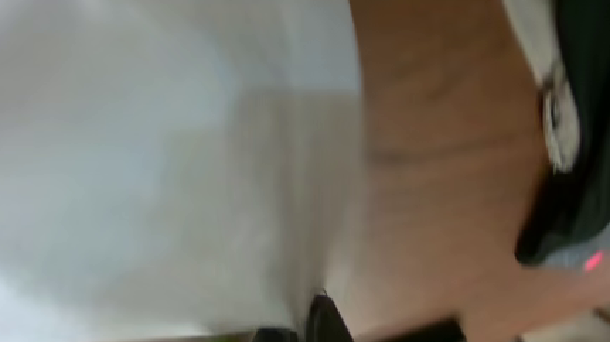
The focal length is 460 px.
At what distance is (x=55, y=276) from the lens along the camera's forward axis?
23.9cm

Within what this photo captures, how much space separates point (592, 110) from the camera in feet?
0.748

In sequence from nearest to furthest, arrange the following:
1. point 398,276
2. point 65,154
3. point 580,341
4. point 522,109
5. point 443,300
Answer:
point 65,154
point 522,109
point 398,276
point 443,300
point 580,341

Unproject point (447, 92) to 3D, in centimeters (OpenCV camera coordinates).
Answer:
(7.8, -4.3, 25.2)

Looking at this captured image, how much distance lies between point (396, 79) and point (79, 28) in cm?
15.0

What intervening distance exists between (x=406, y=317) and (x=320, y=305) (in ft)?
0.955

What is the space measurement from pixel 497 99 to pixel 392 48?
0.247 ft

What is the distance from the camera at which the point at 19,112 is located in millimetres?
190

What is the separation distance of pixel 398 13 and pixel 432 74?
40 millimetres

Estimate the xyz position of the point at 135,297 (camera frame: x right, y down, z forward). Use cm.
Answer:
(-9.8, 7.3, 26.5)

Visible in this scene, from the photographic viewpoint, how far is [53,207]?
213 millimetres

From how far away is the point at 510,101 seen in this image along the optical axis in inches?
10.39

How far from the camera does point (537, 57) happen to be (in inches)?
9.69

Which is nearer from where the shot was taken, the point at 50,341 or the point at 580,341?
the point at 50,341

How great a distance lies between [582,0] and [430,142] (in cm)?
10.2

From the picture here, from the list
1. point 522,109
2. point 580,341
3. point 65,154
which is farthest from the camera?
point 580,341

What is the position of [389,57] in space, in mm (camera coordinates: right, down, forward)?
(43, -58, 232)

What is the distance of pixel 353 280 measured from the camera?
1.044 ft

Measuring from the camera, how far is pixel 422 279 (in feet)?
1.095

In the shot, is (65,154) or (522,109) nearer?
(65,154)

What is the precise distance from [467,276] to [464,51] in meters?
0.180

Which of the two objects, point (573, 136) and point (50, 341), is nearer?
point (573, 136)

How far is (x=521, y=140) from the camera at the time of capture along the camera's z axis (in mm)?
282
